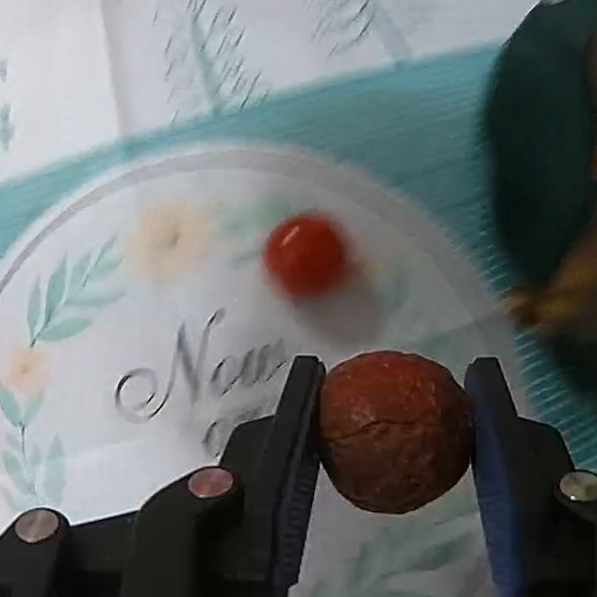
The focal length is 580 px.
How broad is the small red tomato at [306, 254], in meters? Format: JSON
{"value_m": 0.028}

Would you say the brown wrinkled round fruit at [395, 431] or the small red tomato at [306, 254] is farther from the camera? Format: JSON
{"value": "small red tomato"}

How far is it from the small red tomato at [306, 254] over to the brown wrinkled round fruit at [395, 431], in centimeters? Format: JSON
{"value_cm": 8.7}

